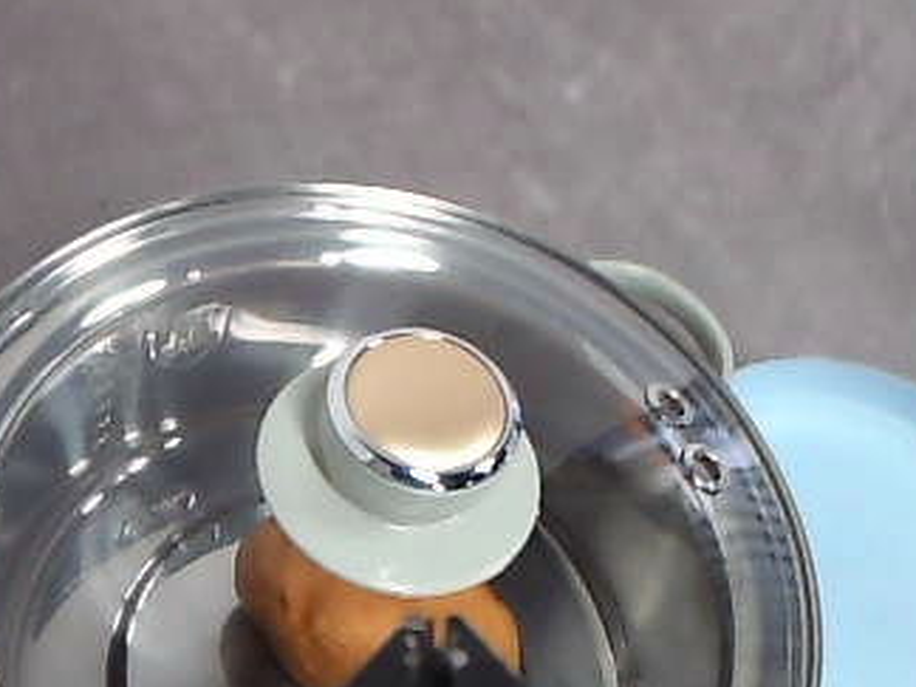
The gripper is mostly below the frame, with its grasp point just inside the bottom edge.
The three-part move needed to put the fingertips on the lid at (89,682) is 0.110 m to the left, 0.156 m down and 0.236 m forward.
Centering the tool tip on the handle at (674,306) calls for a sideways translation of 0.083 m to the right.
Centering the tool tip on the orange-brown potato calls for a sideways translation of 0.032 m to the left.
